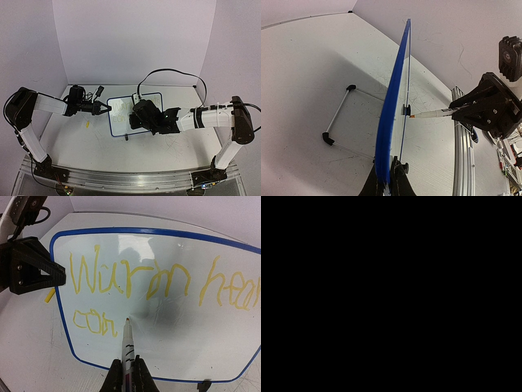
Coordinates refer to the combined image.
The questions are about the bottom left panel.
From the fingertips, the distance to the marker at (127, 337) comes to 2.8cm.
